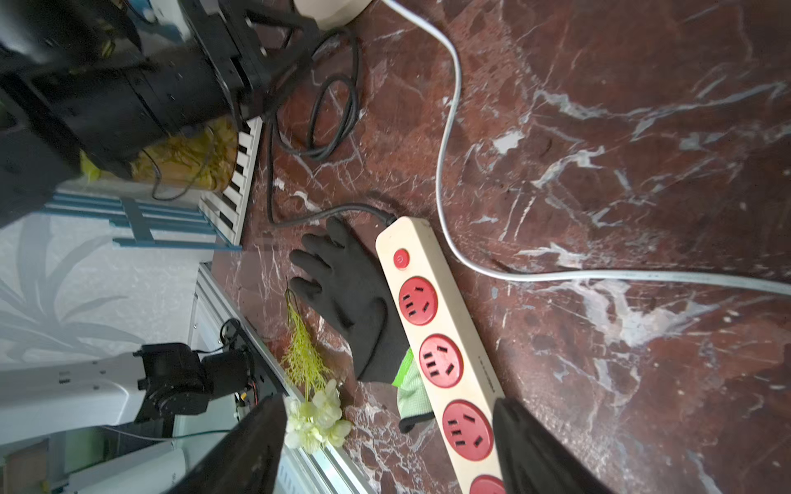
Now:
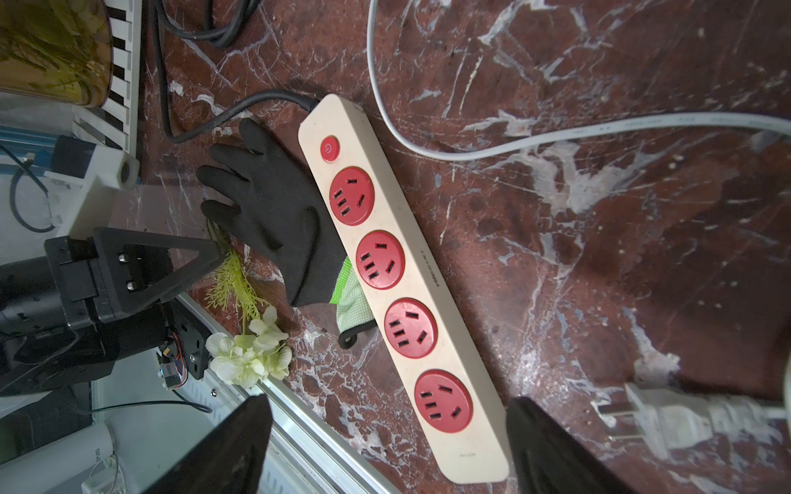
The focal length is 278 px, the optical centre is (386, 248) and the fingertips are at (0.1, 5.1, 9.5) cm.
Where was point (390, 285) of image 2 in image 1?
[449, 385]
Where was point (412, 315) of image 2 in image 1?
[469, 418]
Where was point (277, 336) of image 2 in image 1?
[336, 411]
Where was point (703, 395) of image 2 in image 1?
out of view
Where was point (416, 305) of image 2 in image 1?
[473, 409]
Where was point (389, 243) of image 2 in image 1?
[450, 348]
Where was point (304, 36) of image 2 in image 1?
[383, 160]
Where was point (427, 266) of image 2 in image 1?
[483, 371]
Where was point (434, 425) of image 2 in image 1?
out of view
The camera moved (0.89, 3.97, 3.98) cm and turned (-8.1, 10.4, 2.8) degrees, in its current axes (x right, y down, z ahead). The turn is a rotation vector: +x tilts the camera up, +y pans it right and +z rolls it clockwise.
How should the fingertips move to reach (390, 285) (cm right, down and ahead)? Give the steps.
Same point in image 1: (449, 385)
Lens distortion: small, but non-square pixels can throw off triangulation
Depth by eye ≈ 17.9 cm
Right of the camera ≈ 0.3 cm
Down from the camera ≈ 2.2 cm
Offset = (right, down, depth) − fingertips = (0.3, 2.2, 17.9) − (0.1, 5.1, 9.5) = (0.2, -2.9, 8.4) cm
Between the fingers? no
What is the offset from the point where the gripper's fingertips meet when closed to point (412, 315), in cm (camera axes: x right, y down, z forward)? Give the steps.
Same point in image 1: (469, 418)
Lens distortion: small, but non-square pixels can throw off triangulation
Depth by eye ≈ 17.4 cm
Right of the camera ≈ 1.6 cm
Down from the camera ≈ 3.9 cm
Offset = (right, down, depth) − fingertips = (1.6, 3.9, 17.4) − (0.1, 5.1, 9.5) = (1.5, -1.2, 7.9) cm
Between the fingers? no
